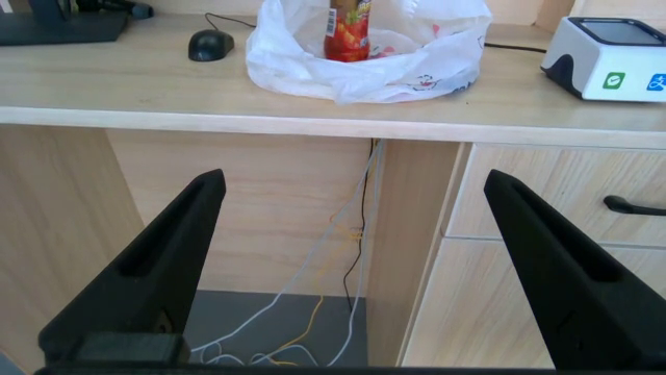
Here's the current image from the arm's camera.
> How far is the surface at (29,330) from where the picture was taken (cm)? Spell it out.
seventy-four centimetres
> How far into the scene is the surface at (509,150), counting from the camera (cm)? Spell it out.
thirty-five centimetres
> Identify whichever of the surface at (73,204) and the surface at (401,347) lies farther from the camera.
the surface at (73,204)
> Could you estimate how far the surface at (410,269) is from the camera (cm)? Spell it out.
fifty-seven centimetres
> How far does the surface at (410,269) sit from the surface at (404,95) (cm)? Spell it out.
thirty-one centimetres
> Estimate the camera's range to the surface at (47,192). (Unit: cm) Spell it out.
seventy-five centimetres
> What's the camera depth reading for the surface at (404,95) (cm)? Spell it out.
thirty-six centimetres
